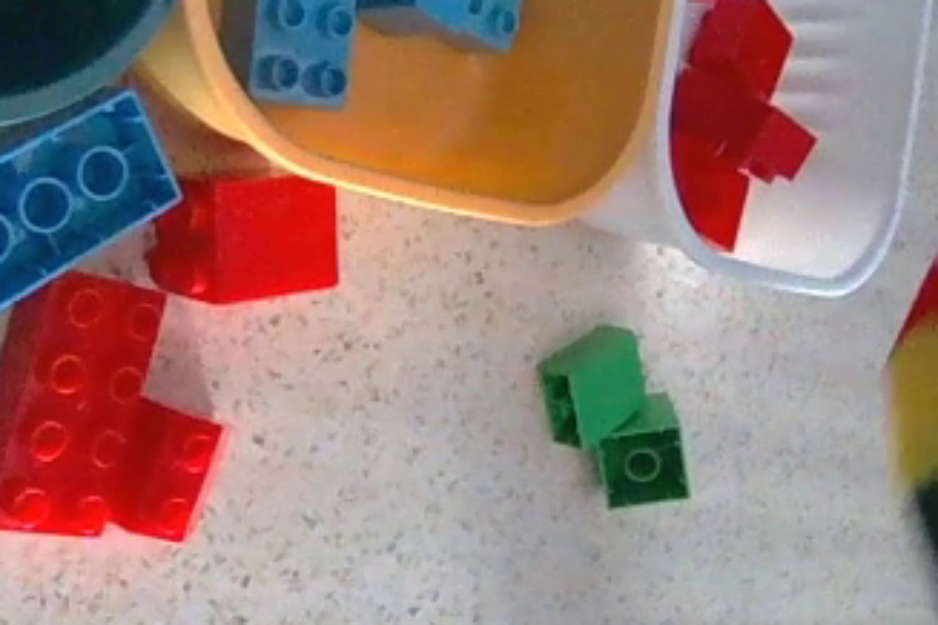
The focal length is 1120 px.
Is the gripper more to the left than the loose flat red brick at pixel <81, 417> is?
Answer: no
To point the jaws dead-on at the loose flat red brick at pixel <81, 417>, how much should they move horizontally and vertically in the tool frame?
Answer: 7.7 cm to the left, 10.1 cm down
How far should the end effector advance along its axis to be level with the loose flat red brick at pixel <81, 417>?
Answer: about 14.8 cm
